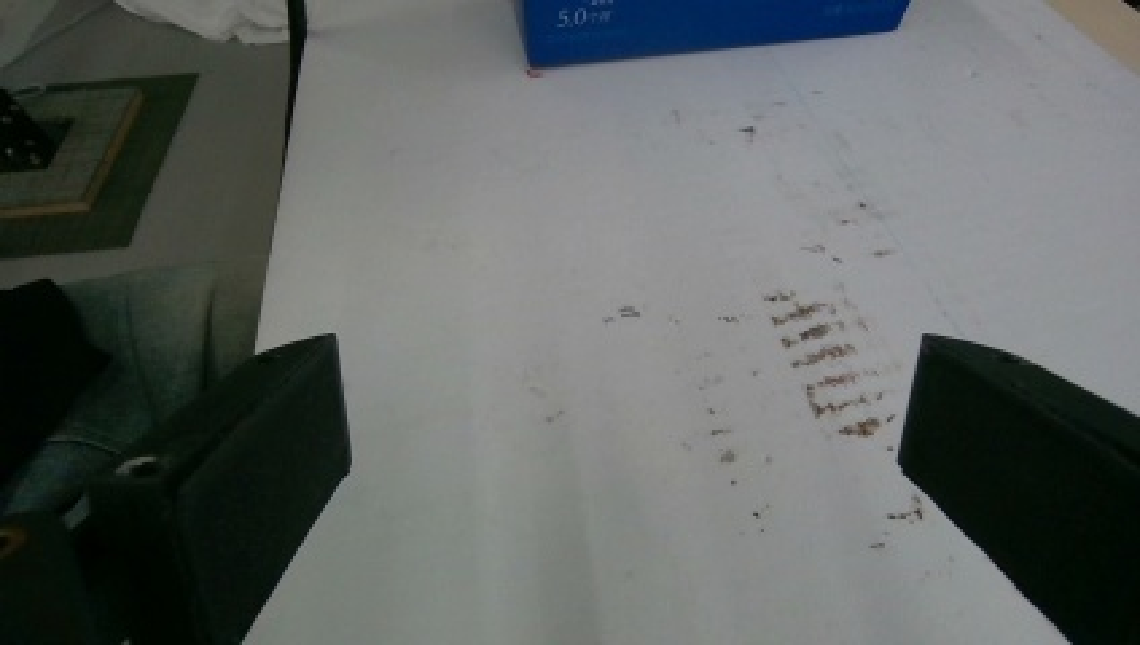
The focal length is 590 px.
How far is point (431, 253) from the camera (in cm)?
28.1
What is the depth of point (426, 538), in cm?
20.6
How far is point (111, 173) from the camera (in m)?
1.286
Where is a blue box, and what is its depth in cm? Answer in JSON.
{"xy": [576, 30], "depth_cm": 34.6}
